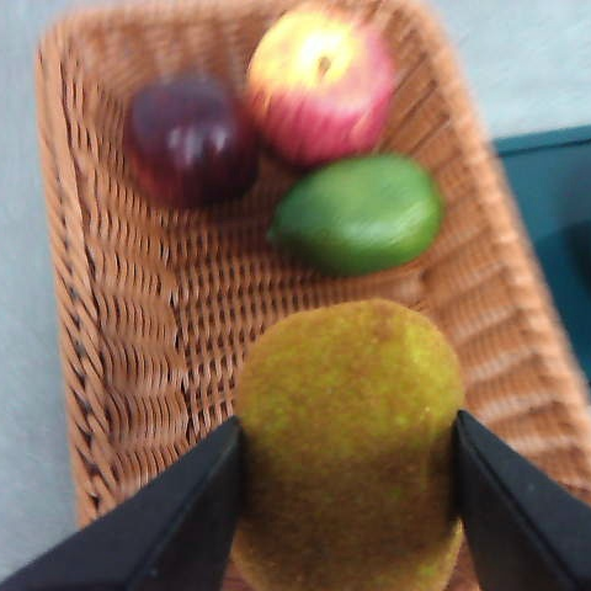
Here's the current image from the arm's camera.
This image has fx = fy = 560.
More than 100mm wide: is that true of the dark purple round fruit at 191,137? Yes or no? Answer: No
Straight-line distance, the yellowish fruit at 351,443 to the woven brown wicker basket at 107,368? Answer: 151mm
